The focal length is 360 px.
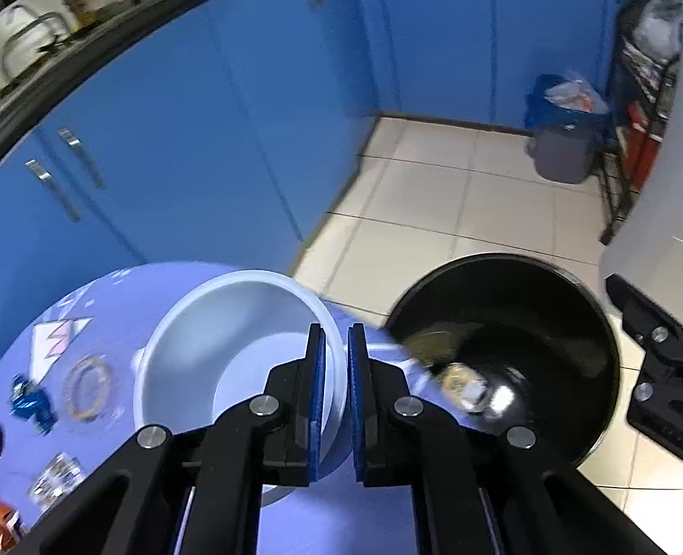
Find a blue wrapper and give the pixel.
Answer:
(30, 399)

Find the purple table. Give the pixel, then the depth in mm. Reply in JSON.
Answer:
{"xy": [338, 548], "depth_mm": 159}

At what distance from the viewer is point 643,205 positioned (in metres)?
0.583

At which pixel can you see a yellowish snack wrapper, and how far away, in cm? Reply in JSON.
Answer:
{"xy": [464, 385], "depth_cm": 46.4}

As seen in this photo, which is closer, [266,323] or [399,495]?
[266,323]

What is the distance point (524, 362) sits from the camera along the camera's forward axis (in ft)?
1.433

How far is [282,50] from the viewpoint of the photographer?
694mm

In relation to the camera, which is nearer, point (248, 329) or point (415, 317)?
point (248, 329)

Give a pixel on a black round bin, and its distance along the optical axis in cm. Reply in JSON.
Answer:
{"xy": [542, 285], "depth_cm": 31.7}

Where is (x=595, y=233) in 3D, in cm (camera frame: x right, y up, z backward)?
(76.8, 11.8, -88.8)

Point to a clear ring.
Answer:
[89,385]

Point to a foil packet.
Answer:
[54,478]

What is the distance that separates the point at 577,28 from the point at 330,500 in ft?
4.169

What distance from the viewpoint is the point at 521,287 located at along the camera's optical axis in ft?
1.104

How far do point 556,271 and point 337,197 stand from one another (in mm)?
914

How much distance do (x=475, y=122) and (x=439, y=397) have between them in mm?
1292

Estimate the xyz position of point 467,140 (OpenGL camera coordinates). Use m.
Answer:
(0.473, 0.503, -1.219)

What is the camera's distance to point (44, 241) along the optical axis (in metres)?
0.355

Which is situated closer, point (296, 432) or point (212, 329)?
point (296, 432)

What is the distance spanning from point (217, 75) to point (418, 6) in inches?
30.61

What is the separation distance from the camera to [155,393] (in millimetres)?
121

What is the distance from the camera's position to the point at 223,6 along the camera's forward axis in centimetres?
50.5

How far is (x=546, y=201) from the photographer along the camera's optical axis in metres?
0.993
